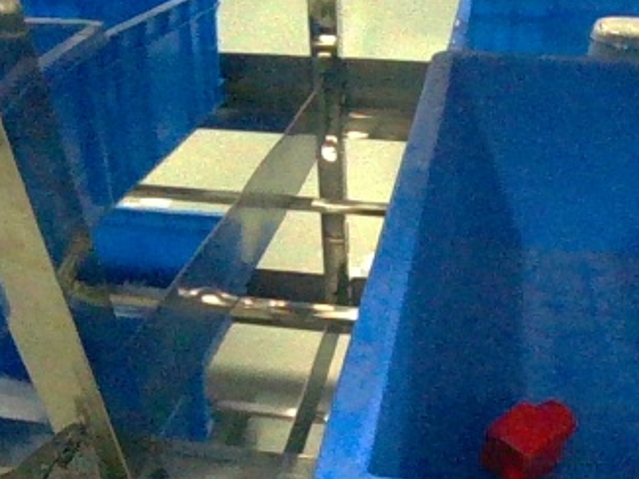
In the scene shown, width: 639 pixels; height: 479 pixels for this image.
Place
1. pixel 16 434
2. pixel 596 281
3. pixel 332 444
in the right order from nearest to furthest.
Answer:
1. pixel 332 444
2. pixel 16 434
3. pixel 596 281

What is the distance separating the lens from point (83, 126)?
717 mm

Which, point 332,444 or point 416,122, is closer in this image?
point 332,444

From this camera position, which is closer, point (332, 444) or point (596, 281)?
point (332, 444)

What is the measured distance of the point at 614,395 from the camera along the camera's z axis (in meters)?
0.54

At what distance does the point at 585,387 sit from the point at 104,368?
0.33m

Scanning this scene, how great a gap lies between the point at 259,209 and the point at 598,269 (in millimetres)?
333

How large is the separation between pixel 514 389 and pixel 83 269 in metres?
0.31

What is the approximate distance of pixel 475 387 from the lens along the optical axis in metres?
0.55

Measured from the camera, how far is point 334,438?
0.26 metres

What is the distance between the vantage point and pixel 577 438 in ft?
1.65

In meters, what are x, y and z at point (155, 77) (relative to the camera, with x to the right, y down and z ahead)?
(-0.182, -0.180, 0.894)

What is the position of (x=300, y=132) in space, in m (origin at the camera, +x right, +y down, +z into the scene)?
(-0.022, -0.127, 0.948)

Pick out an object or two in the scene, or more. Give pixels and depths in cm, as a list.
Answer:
- red block (528, 442): 44.1 cm

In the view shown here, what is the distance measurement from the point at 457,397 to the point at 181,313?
0.706 ft

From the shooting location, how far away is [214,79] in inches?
42.62

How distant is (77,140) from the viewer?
27.99 inches

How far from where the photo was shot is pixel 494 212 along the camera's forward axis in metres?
0.69
